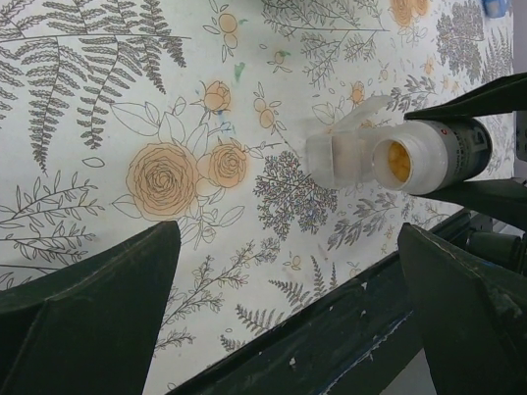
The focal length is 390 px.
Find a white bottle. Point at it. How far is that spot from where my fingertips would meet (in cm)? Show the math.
Where the fingertips would meet: at (289, 233), depth ≈ 14.9 cm
White bottle: at (441, 154), depth ≈ 24.1 cm
Ahead = object depth - fingertip depth = 24.1 - 14.9 = 9.2 cm
Right of the fingertips ≈ 9.5 cm
Down from the fingertips ≈ -3.8 cm
Distance = √(ahead² + right² + down²) = √(9.2² + 9.5² + (-3.8)²) = 13.8 cm
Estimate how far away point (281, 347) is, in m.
0.273
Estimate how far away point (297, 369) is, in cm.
28.6
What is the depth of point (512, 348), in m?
0.075
